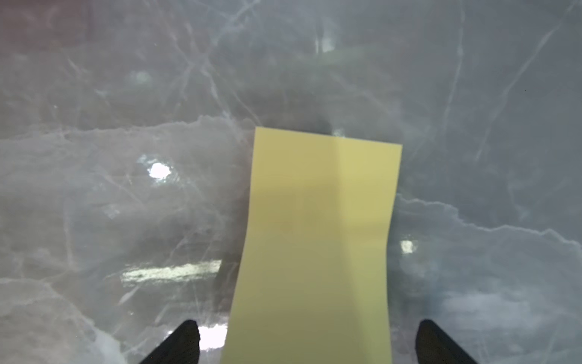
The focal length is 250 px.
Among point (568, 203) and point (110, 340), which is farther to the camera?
point (110, 340)

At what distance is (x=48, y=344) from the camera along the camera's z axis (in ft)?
0.38

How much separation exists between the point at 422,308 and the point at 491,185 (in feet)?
0.18

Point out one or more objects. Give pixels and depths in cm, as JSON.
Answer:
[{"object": "creased yellow page", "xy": [313, 258], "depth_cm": 9.0}]

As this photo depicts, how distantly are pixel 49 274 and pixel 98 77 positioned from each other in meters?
0.08

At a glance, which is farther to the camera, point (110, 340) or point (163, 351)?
point (110, 340)

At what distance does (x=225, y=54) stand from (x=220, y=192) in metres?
0.05

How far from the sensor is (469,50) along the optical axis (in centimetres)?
8.9

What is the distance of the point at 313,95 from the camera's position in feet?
0.31

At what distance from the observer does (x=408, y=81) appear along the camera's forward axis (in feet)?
0.30

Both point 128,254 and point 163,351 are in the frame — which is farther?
point 128,254

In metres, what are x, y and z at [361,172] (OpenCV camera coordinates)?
(0.025, -0.003, 0.088)

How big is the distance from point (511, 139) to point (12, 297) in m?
0.21

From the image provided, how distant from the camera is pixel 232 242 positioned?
104 mm

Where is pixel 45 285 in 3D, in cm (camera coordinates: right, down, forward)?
(-10.3, 4.1, 11.4)

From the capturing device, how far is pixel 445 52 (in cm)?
8.9

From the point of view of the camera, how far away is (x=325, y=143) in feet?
0.29

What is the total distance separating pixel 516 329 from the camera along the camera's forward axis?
0.321 feet
